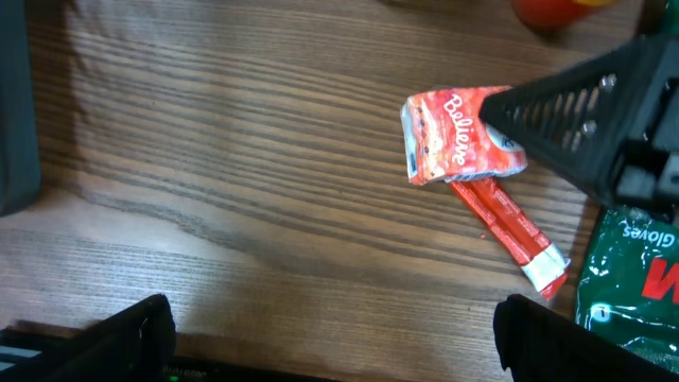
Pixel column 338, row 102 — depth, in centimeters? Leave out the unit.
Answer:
24.4
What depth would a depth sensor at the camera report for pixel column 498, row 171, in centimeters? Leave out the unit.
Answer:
21.3
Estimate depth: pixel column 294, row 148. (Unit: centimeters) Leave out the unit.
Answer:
24.8
